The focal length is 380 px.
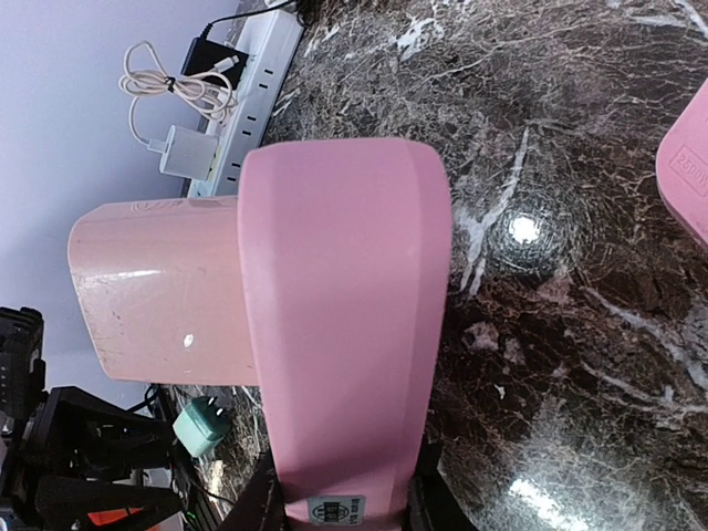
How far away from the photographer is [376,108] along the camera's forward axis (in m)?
0.20

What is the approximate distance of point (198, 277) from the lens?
2.64 inches

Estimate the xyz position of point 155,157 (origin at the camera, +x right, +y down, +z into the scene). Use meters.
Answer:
(-0.284, -0.163, 0.508)

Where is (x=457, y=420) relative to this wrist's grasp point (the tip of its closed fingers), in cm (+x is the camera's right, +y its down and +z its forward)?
(4.7, 1.2, 5.0)

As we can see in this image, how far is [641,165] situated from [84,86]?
602mm

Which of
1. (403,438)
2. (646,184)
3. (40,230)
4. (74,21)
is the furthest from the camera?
(40,230)

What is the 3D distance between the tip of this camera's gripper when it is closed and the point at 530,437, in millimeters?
72

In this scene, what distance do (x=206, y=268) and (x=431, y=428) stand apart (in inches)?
5.02

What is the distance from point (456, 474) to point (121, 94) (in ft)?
1.91

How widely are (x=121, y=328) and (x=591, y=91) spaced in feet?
0.53

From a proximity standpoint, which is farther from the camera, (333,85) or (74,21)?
(74,21)

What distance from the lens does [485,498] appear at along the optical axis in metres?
0.13

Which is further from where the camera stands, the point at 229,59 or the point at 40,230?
the point at 40,230

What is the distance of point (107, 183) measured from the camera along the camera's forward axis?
0.48 metres

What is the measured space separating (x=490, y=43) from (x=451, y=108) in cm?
3.7

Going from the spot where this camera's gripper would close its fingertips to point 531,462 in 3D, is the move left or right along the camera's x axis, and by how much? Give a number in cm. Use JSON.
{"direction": "right", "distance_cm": 6.9}

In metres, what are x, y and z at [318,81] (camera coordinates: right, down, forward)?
(-0.019, -0.133, 0.250)

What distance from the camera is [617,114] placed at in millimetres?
101

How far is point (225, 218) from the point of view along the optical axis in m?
0.07

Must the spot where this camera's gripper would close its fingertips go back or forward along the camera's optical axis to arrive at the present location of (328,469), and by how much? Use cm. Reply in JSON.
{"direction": "back", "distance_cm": 2.5}

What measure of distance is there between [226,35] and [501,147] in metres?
0.49

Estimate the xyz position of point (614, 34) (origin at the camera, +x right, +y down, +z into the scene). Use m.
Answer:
(0.101, -0.086, 0.098)

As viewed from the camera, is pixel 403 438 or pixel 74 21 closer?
pixel 403 438

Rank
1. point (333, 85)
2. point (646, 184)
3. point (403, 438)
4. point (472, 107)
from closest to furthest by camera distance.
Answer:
point (403, 438)
point (646, 184)
point (472, 107)
point (333, 85)

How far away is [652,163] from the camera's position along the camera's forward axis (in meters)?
0.09

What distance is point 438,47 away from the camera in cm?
16.6

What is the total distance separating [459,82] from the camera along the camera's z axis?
0.16 meters
